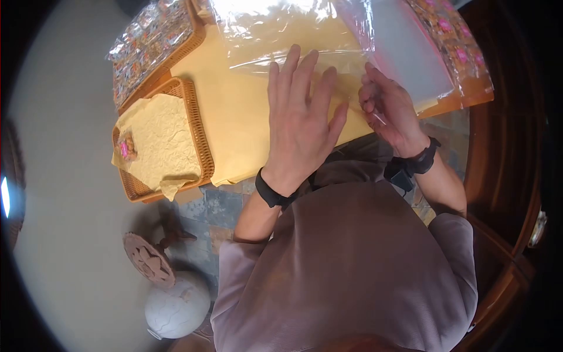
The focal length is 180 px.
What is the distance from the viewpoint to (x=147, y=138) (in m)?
0.385

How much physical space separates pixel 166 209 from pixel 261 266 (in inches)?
56.84

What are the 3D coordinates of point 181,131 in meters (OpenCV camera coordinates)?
(-0.219, -0.089, 0.367)

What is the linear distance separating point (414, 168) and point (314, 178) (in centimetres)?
29.6

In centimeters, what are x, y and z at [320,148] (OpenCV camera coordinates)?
(5.1, -2.6, 20.4)

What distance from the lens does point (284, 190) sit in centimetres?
24.4

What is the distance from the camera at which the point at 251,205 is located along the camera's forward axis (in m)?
0.289

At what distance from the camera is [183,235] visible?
138.4 centimetres

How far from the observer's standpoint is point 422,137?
0.190 meters

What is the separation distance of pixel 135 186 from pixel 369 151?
0.762 metres

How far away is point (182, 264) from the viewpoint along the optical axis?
1460 mm

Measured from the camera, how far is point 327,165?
520 millimetres

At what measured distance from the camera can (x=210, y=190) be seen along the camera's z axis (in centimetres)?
123.3

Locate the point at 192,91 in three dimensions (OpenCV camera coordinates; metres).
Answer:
(-0.188, -0.175, 0.340)

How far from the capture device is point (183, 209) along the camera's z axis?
4.366 ft

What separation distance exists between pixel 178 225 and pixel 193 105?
139.3cm

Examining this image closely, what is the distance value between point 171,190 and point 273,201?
9.78 inches
